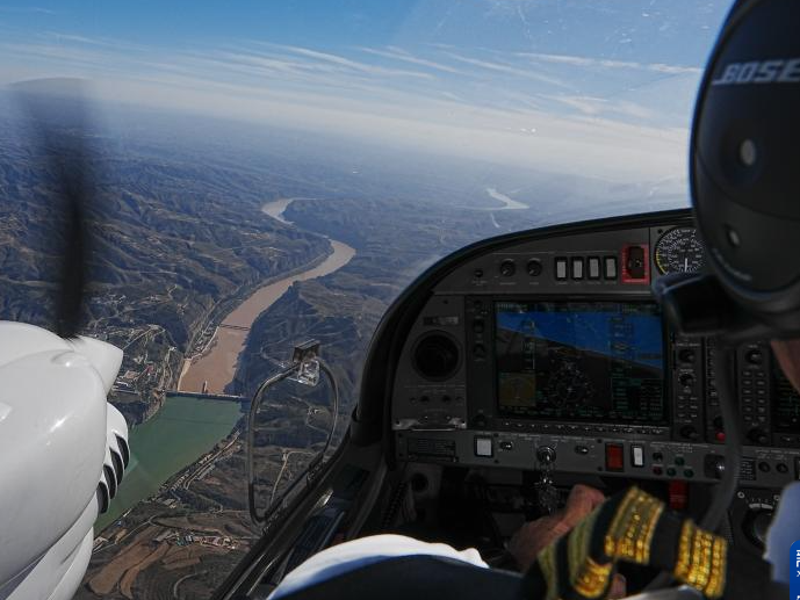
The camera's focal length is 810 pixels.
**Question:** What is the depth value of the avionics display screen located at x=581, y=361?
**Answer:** 104.5 centimetres

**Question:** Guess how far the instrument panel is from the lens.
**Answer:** 104.5 centimetres

